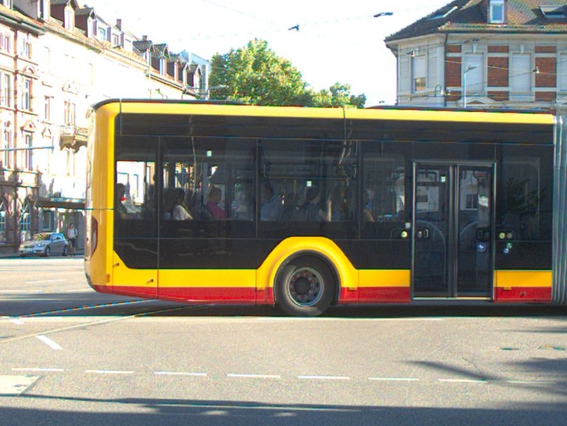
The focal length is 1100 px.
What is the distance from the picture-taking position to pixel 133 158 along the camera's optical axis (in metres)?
18.8

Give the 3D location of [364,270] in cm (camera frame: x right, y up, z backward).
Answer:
(128, -87, -1754)

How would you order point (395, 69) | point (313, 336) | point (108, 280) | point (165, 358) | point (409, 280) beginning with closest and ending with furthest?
point (165, 358), point (313, 336), point (108, 280), point (409, 280), point (395, 69)

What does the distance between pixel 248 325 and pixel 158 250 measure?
2072 mm

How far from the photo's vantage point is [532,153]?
18.2 meters

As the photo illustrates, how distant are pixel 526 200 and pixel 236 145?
15.8ft

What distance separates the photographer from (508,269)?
18050 mm

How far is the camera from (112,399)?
9036 mm

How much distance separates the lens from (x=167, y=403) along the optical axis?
887 cm

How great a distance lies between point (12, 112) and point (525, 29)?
33472mm

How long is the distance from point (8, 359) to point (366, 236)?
7618 mm

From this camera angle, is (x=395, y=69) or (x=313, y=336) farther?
(x=395, y=69)

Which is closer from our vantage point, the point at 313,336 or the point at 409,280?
the point at 313,336

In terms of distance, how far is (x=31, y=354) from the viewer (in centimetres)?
1175

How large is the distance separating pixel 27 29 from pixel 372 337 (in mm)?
62719

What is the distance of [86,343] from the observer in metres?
12.9

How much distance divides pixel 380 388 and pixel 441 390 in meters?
0.56

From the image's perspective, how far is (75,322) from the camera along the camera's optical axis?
15.4 meters

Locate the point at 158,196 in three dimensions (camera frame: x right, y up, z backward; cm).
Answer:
(-194, 24, -1703)

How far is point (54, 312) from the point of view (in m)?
16.7

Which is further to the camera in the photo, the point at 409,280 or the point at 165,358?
the point at 409,280

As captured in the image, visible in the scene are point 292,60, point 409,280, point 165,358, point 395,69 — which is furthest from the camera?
point 292,60

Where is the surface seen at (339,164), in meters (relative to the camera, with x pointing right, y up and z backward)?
(0.98, 0.83, -19.75)
